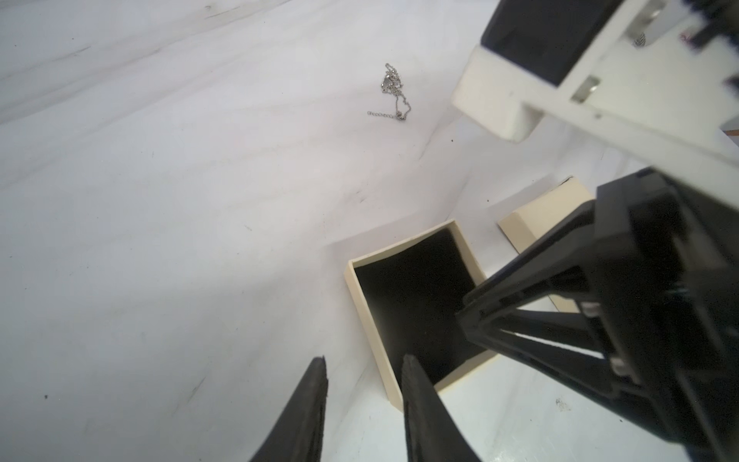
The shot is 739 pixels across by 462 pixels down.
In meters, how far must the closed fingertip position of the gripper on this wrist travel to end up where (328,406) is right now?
0.08

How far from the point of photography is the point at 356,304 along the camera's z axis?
0.585 ft

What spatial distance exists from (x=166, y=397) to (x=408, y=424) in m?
0.14

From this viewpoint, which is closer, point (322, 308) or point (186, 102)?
point (322, 308)

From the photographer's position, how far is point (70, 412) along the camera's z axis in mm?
137

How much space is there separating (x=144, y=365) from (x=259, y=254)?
3.36 inches

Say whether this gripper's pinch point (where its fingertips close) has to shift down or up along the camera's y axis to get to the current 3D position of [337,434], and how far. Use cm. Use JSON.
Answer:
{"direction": "down", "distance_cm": 6.4}

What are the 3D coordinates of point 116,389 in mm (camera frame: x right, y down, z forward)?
(-139, 86, 144)

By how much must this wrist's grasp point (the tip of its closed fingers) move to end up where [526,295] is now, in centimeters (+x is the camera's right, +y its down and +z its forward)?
(6.6, -2.3, 1.2)

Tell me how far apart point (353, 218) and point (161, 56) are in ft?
0.78

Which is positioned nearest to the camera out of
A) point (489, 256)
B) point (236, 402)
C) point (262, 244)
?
point (236, 402)

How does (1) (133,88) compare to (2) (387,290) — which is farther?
(1) (133,88)

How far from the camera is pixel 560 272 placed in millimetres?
90

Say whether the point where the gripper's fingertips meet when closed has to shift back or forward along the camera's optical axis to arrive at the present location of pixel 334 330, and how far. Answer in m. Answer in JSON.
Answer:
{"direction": "forward", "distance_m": 0.079}

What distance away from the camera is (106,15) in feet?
0.84

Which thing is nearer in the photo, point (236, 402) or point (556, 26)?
point (556, 26)

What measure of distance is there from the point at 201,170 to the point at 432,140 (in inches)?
8.20

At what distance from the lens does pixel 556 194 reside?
0.23 metres

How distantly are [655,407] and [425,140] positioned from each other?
0.22 meters

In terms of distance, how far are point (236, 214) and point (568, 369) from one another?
0.21 m

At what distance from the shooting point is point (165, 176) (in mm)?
199

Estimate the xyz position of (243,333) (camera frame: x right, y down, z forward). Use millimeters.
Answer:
(-78, 64, 165)

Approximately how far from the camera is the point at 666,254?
78 millimetres

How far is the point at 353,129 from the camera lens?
0.25 m

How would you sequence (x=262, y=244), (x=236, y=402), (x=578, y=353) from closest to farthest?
(x=578, y=353), (x=236, y=402), (x=262, y=244)

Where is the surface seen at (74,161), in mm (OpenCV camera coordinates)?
(-217, -44, 192)

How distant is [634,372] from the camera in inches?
3.10
